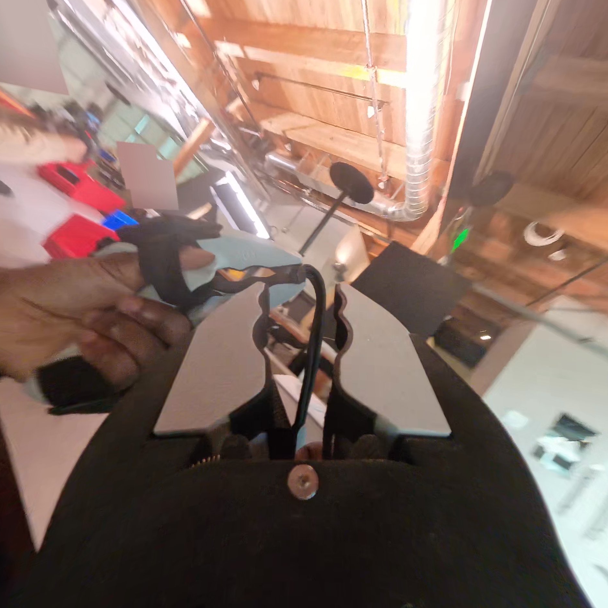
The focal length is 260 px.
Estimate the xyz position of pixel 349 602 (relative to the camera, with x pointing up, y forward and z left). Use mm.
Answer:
(-43, 37, -6)

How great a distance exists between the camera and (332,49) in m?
2.653

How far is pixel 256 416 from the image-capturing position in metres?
0.071

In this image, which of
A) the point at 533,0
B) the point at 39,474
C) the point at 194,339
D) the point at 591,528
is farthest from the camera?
the point at 591,528

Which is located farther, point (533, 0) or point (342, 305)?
point (533, 0)

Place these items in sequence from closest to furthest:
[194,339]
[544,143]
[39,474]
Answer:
[194,339], [39,474], [544,143]

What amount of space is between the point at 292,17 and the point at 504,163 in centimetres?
285.1

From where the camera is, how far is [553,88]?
5.948 feet

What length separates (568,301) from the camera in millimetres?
3997

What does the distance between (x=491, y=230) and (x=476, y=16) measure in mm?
2639

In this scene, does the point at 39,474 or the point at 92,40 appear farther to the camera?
the point at 92,40

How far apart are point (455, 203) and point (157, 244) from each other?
301.7cm

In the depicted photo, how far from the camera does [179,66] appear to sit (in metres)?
3.857

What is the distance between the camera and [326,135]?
4011mm

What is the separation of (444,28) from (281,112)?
3.625 meters

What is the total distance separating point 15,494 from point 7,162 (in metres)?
0.868

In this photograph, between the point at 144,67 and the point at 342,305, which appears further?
the point at 144,67

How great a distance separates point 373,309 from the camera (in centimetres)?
10.6

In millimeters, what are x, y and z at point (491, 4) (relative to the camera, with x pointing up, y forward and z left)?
(1209, 1049, -756)

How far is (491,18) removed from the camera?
1113 millimetres

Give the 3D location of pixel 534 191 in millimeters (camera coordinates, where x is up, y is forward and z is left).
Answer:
(1214, 2803, -2476)

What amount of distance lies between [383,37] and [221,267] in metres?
3.460

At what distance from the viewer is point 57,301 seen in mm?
139
